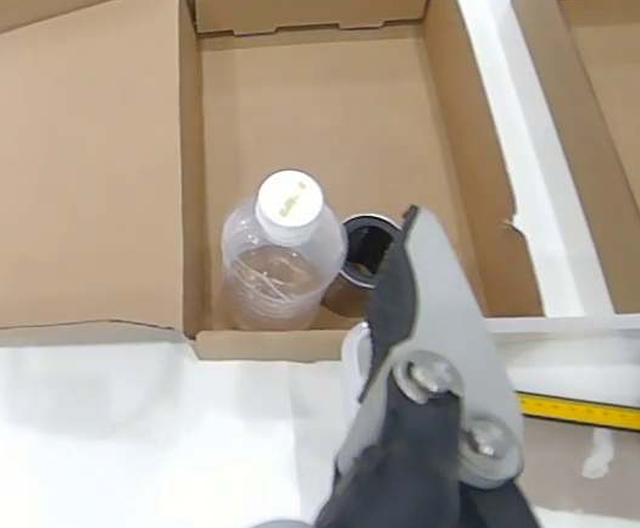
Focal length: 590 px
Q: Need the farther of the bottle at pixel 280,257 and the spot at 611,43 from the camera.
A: spot at 611,43
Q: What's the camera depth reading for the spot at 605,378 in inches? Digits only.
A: 18.2
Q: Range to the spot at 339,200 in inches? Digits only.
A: 19.1
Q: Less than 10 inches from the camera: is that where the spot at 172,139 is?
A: no
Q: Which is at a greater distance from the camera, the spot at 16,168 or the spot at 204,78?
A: spot at 204,78
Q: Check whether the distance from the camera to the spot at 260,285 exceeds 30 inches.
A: no
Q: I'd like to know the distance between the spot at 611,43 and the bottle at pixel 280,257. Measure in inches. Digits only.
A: 16.5
